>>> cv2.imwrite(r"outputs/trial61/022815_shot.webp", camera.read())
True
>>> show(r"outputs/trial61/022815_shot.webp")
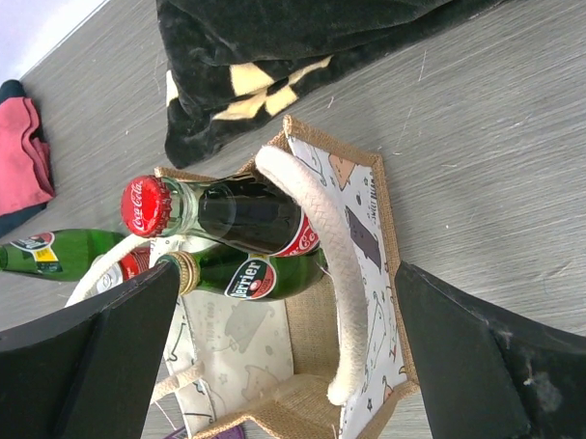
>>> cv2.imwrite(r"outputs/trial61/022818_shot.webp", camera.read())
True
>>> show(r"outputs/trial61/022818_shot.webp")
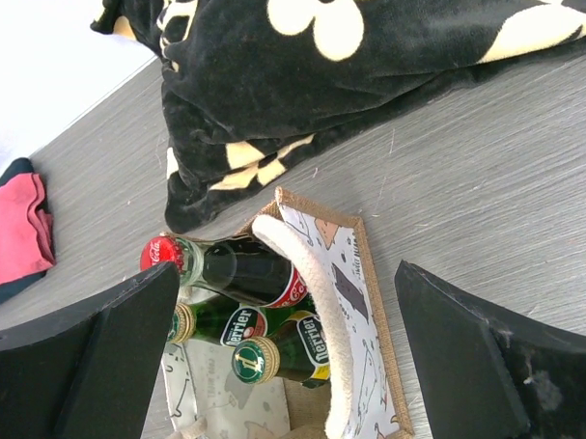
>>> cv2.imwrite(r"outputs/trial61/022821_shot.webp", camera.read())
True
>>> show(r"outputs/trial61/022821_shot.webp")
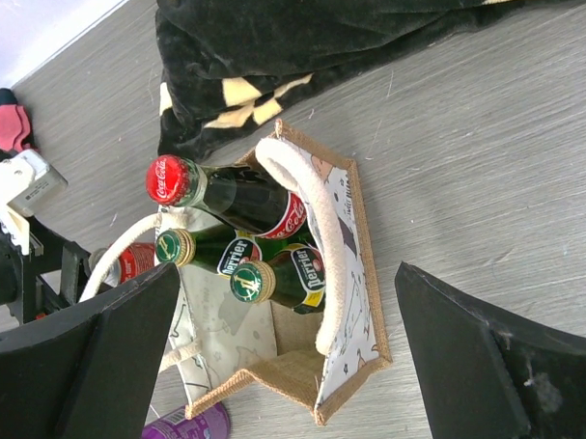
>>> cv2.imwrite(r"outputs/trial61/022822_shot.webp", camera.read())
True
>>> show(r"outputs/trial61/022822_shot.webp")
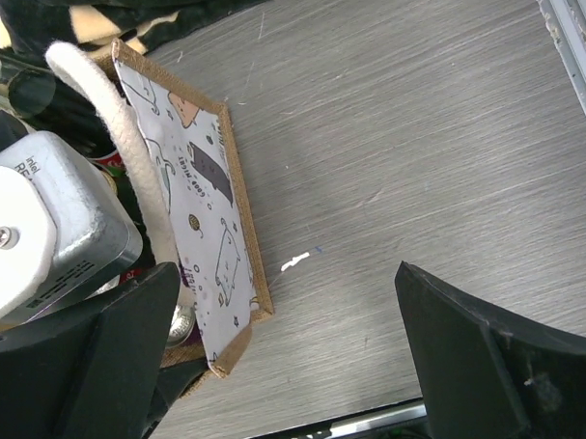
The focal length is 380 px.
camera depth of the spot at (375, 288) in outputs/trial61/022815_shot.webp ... 28.2 centimetres
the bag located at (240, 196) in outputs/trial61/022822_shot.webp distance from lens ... 37.1 centimetres
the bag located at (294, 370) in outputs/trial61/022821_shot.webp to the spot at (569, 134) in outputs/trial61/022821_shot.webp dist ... 31.1 centimetres
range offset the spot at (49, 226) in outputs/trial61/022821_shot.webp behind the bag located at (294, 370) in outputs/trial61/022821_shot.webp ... 33.1 centimetres
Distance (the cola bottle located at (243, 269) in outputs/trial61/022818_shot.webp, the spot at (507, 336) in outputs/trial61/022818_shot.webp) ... 18.4 centimetres
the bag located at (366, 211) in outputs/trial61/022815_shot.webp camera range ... 31.5 centimetres
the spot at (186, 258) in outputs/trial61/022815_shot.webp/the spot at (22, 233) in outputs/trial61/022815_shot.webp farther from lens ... the spot at (22, 233) in outputs/trial61/022815_shot.webp
